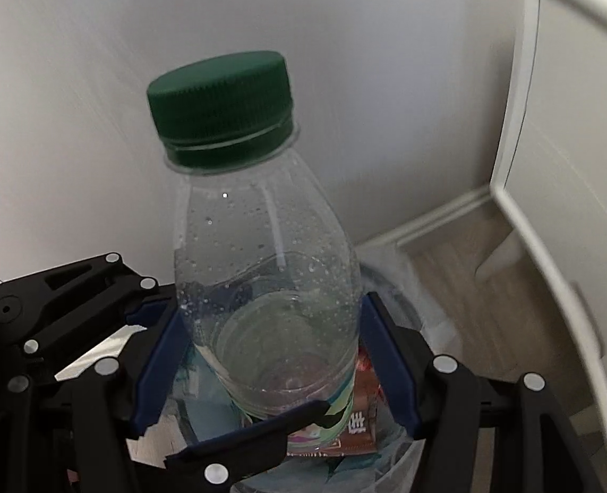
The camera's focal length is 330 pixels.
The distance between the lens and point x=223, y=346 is 102 mm.
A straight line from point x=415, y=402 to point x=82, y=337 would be 118 mm long.
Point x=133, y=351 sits 82 mm from the camera.
